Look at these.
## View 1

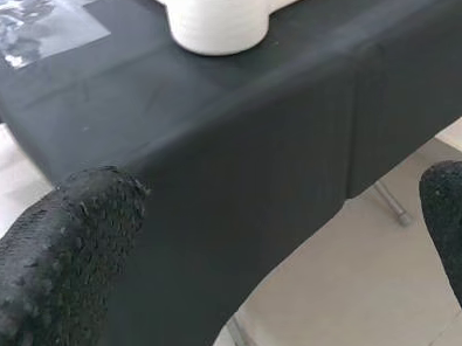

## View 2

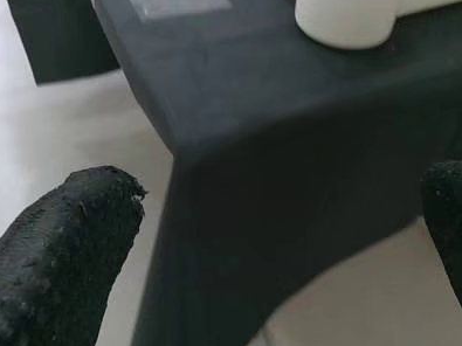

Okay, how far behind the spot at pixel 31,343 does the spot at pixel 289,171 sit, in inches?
6.6 in
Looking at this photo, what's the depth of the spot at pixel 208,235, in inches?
8.9 in
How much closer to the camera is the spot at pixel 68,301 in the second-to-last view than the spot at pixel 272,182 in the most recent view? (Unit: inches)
6.4 in
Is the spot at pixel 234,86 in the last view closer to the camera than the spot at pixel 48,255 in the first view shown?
no
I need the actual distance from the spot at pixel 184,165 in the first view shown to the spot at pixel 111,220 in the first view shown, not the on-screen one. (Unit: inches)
4.8 in
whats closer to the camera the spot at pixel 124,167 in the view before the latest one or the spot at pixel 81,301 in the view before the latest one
the spot at pixel 81,301 in the view before the latest one
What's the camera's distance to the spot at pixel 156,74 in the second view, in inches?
8.8 in
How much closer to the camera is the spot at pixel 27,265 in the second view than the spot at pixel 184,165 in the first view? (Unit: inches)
5.6 in
